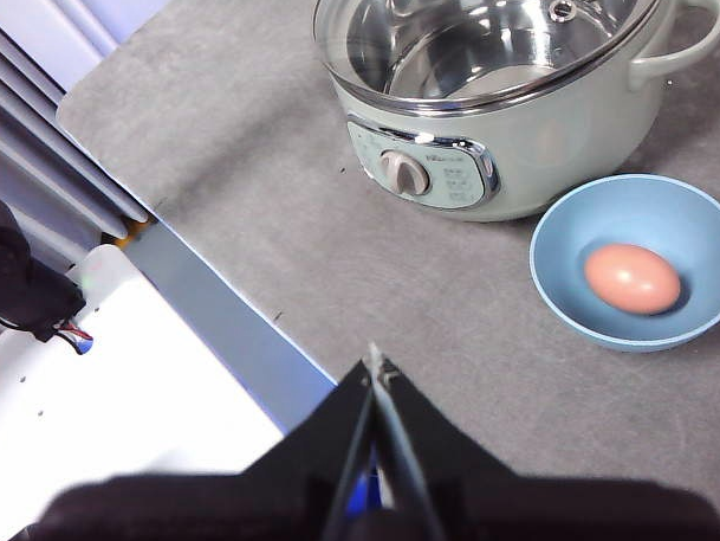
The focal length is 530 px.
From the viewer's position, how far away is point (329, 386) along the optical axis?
42.0cm

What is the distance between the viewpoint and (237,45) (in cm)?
67.9

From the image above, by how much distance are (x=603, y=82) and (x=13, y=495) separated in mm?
561

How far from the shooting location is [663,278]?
1.084 ft

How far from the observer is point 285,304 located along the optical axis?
0.462 meters

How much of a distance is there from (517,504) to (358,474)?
0.173ft

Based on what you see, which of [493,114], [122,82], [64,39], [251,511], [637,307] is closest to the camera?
[251,511]

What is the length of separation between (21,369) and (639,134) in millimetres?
585

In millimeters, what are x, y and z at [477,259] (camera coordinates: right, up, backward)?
(93, 8, -420)

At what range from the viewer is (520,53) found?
0.462 m

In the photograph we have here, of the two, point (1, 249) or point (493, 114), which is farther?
point (1, 249)

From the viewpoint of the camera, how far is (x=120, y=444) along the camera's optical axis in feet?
1.498

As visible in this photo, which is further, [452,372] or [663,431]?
[452,372]

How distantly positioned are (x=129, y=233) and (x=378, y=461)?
5.915ft

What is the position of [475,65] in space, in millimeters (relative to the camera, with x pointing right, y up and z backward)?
(104, 184, -477)

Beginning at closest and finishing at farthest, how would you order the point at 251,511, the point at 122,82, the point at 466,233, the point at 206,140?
the point at 251,511
the point at 466,233
the point at 206,140
the point at 122,82

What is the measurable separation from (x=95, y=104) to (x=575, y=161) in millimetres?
635

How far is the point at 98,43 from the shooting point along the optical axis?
135.2 centimetres

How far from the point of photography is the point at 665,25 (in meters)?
0.317

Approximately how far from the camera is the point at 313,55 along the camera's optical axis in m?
0.618

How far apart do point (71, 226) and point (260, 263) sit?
1.352m

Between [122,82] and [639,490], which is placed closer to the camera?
[639,490]

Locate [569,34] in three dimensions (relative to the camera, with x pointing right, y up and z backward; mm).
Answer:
(169, 190, -427)
